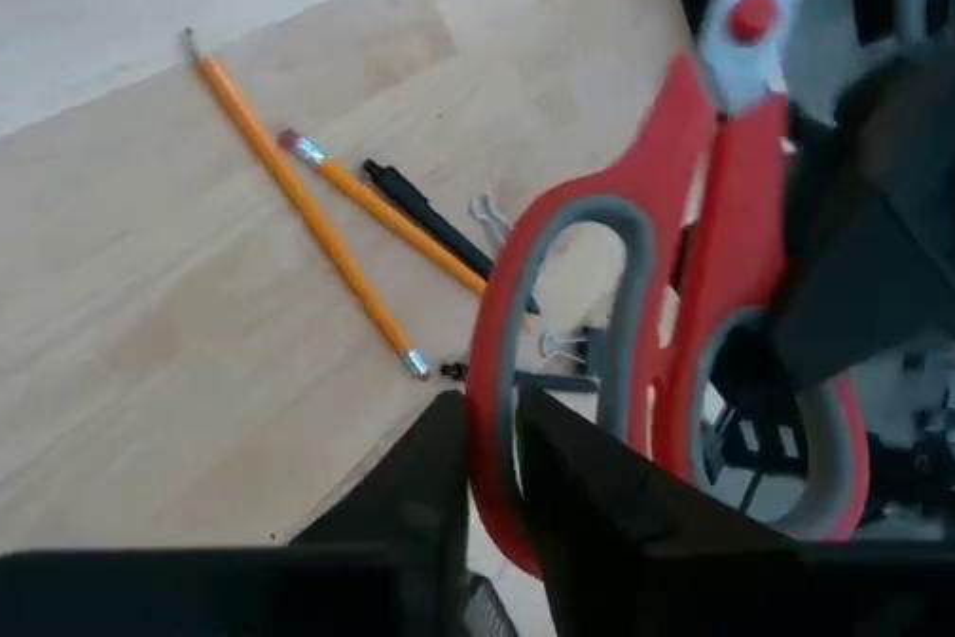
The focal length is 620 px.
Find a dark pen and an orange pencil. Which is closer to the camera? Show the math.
Dark pen: pixel (400, 192), depth ≈ 30.6 cm
Orange pencil: pixel (216, 76), depth ≈ 25.0 cm
Depths: 25.0 < 30.6
Closer: orange pencil
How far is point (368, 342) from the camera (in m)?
0.297
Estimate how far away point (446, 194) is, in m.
0.333
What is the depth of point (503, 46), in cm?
36.5
